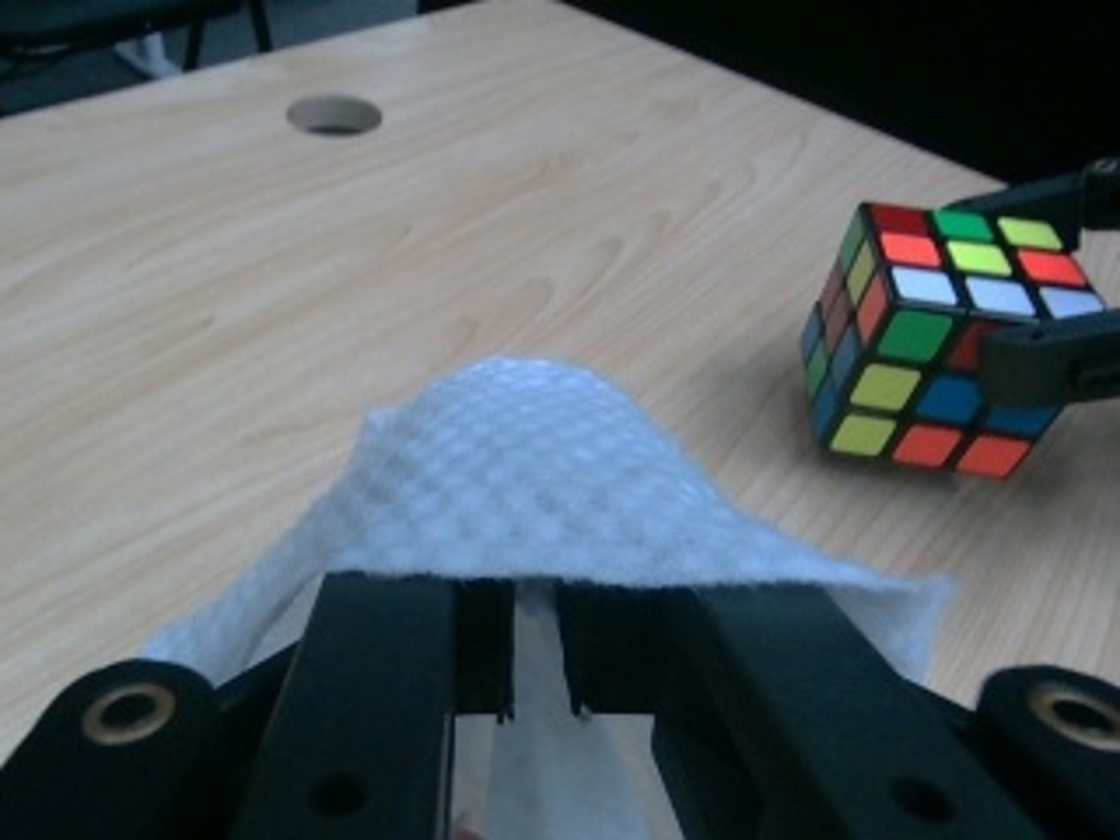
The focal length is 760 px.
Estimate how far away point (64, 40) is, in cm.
92.1
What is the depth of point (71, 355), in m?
0.256
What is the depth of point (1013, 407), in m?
0.193
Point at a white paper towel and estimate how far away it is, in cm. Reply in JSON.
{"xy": [516, 481], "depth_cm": 8.4}
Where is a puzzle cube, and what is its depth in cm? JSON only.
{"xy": [943, 274], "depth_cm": 20.3}
